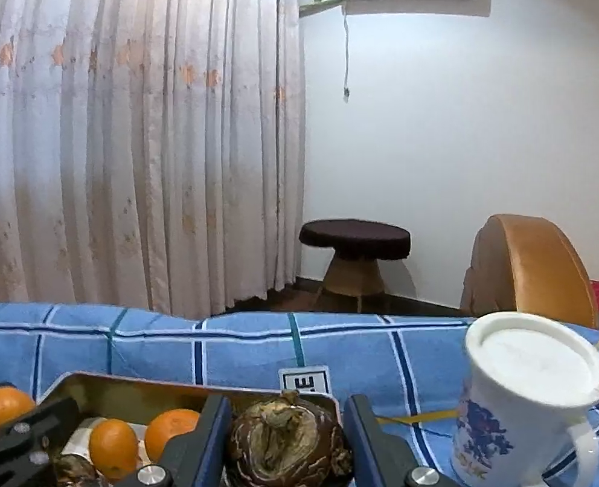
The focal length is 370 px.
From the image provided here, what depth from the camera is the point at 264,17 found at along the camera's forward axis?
1.90 meters

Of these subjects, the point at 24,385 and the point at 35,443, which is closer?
the point at 35,443

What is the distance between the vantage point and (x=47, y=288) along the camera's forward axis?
1.05m

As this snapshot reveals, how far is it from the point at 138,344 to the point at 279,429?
8.27 inches

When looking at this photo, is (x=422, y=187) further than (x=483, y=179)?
Yes

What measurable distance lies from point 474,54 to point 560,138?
722 millimetres

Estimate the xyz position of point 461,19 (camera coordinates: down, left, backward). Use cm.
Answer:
(-147.7, -102.0, -188.9)

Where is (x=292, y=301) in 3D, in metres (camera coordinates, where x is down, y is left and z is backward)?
(0.360, 0.043, -2.302)

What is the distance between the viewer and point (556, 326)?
0.679 feet

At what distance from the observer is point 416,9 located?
1992 mm

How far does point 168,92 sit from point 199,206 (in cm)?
54.9

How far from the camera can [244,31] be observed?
1.78 metres

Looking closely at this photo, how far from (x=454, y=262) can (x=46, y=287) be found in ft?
7.24

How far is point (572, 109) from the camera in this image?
172.3 cm

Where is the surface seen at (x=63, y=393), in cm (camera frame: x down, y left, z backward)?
(10.1, 17.1, -21.1)

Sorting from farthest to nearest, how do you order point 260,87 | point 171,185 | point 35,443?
point 260,87 > point 171,185 > point 35,443

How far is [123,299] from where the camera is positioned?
1303 millimetres

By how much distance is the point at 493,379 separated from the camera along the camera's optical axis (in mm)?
162

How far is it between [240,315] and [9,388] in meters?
0.20

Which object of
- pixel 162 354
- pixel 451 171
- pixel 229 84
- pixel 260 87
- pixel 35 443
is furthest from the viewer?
pixel 451 171

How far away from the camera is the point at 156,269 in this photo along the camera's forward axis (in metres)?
1.42

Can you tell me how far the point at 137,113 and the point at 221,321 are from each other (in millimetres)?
1246

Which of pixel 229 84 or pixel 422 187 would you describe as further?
pixel 422 187
